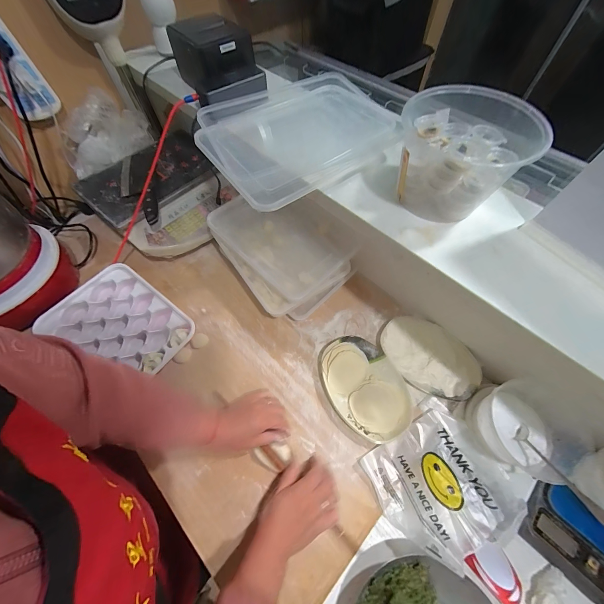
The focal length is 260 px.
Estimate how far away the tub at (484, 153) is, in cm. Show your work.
Edge pixels: (402, 148), (550, 147)
Physical size ≈ 20.4 cm
Apparent size = √((550 - 402)² + (148 - 147)²) = 148 px
Depth = focal length × physical size / apparent size = 260 × 20.4 / 148 = 35.8 cm
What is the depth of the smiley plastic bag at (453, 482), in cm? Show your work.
Edge pixels: (415, 420), (504, 544)
Physical size ≈ 25.9 cm
Apparent size = √((504 - 415)² + (544 - 420)²) = 153 px
Depth = focal length × physical size / apparent size = 260 × 25.9 / 153 = 44.0 cm
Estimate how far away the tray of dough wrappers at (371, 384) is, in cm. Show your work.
Edge pixels: (329, 343), (399, 434)
Physical size ≈ 22.4 cm
Apparent size = √((399 - 329)² + (434 - 343)²) = 115 px
Depth = focal length × physical size / apparent size = 260 × 22.4 / 115 = 50.6 cm
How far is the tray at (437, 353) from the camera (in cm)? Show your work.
Edge pixels: (384, 325), (474, 392)
Physical size ≈ 23.0 cm
Apparent size = √((474 - 384)² + (392 - 325)²) = 112 px
Depth = focal length × physical size / apparent size = 260 × 23.0 / 112 = 53.4 cm
